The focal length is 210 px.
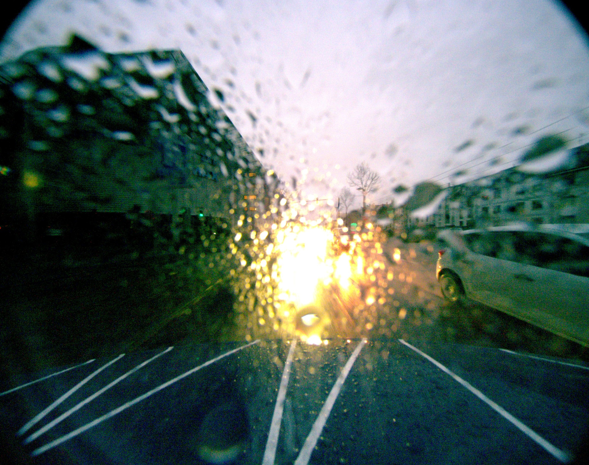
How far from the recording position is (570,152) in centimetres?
3441

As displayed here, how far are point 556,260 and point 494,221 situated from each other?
5514cm

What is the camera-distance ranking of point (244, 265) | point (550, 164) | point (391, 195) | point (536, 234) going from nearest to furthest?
point (244, 265) → point (391, 195) → point (536, 234) → point (550, 164)

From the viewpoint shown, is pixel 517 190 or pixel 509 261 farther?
pixel 517 190

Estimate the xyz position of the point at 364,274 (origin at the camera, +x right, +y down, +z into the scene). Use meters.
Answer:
(2.46, 1.42, 7.42)

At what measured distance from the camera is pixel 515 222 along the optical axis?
129ft

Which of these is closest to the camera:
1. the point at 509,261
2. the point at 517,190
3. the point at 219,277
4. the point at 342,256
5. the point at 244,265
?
the point at 509,261

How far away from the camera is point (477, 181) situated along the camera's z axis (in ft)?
161

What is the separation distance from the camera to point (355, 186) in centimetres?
2669

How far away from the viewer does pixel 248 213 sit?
52.8 metres

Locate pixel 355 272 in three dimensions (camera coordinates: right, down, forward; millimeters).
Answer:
(2265, 1421, 7764)

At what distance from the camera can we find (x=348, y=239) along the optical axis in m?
15.5

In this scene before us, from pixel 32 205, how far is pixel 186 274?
28728mm

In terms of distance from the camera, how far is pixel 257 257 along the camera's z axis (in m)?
13.0

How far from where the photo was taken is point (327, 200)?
30259 millimetres

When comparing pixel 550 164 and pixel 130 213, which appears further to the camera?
pixel 550 164

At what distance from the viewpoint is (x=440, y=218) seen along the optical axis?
2446 inches

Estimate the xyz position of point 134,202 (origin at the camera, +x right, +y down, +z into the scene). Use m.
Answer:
(-20.03, -3.98, 25.70)

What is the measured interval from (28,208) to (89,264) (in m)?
22.7

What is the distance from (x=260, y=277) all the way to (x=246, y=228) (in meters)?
46.8

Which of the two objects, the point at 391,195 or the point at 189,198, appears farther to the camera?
the point at 189,198

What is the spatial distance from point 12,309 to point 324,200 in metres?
28.7

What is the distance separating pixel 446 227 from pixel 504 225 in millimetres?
18020
